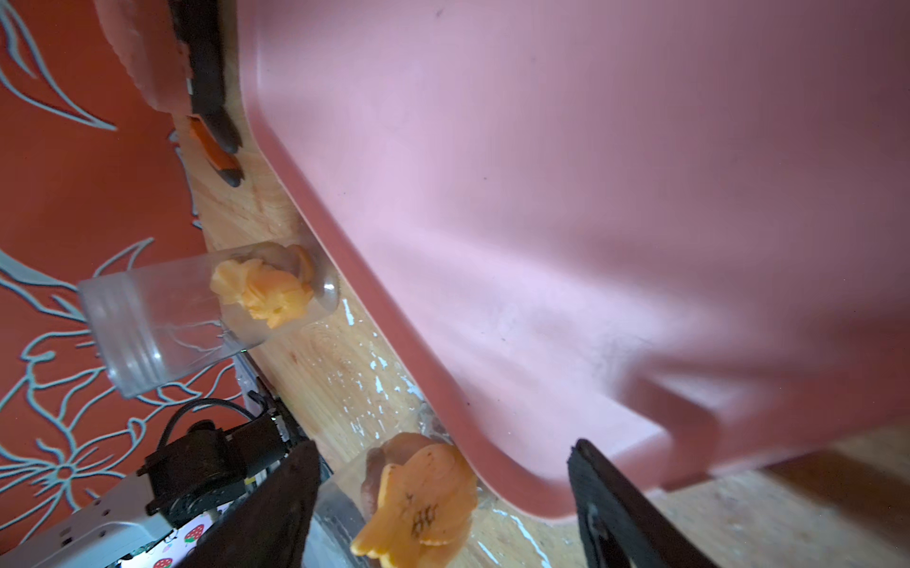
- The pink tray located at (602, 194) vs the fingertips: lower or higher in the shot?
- Higher.
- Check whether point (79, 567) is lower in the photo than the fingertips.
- Yep.
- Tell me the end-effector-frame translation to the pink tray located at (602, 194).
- 1.7 inches to the right; 2.6 inches up; 1.1 inches forward.
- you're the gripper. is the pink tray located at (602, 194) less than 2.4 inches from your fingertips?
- Nope.
